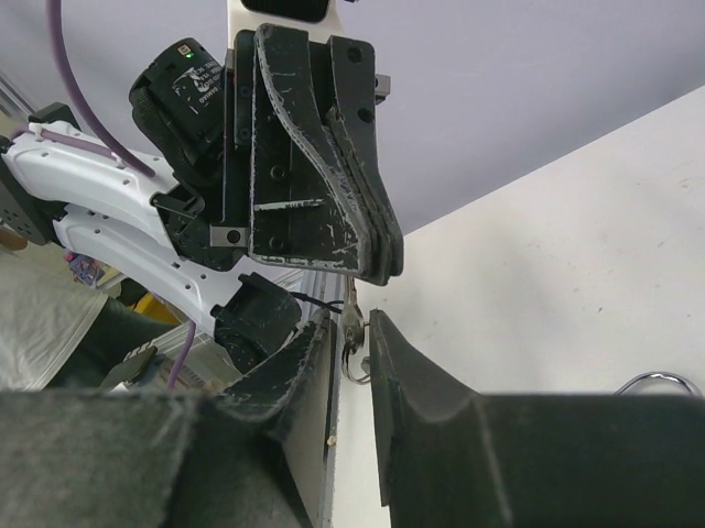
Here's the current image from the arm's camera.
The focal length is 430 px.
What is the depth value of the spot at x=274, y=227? About 0.185 m.
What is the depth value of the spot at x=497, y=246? About 0.516 m.
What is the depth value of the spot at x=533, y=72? About 0.598 m.
